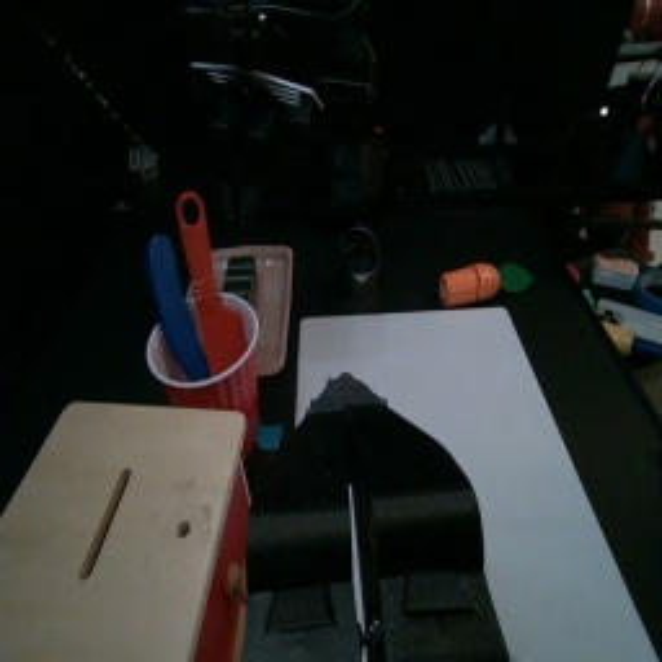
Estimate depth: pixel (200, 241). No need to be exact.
32 cm
